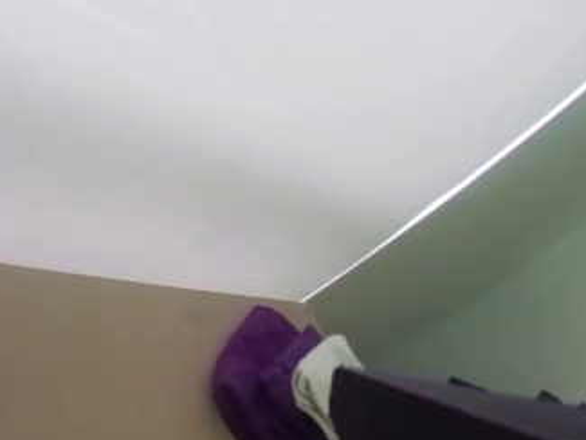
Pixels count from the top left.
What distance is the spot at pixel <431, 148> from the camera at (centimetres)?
105.4
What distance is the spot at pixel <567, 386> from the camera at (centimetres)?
188.5
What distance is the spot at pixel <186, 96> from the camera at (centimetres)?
68.1
